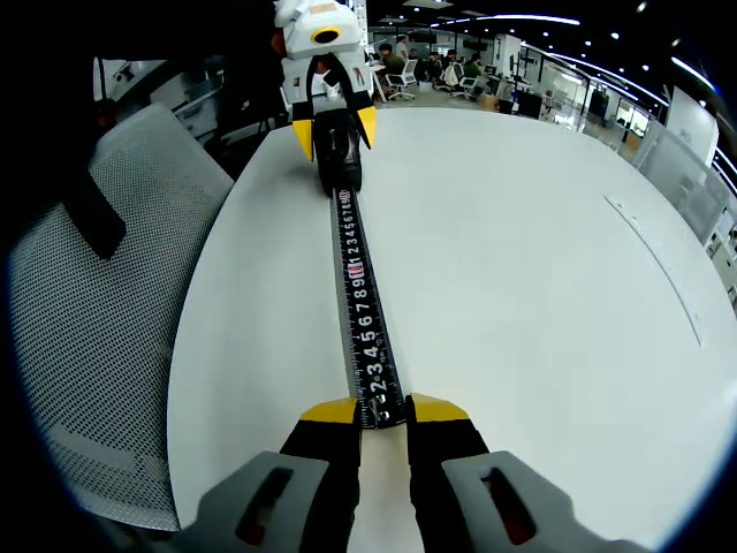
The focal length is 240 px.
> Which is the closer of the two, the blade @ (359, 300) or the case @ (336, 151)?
blade
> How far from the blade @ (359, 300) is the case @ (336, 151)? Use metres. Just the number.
0.151
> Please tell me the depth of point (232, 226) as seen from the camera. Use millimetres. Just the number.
235
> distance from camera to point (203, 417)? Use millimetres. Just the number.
115
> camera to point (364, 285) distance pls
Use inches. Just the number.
6.3
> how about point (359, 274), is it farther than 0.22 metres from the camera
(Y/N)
N.
